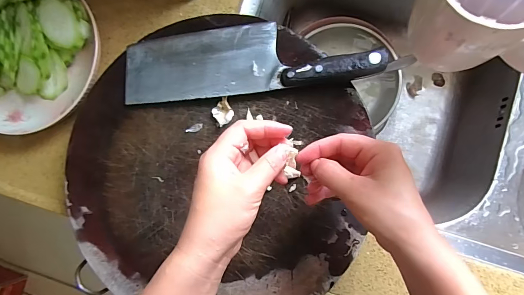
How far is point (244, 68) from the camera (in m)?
0.362
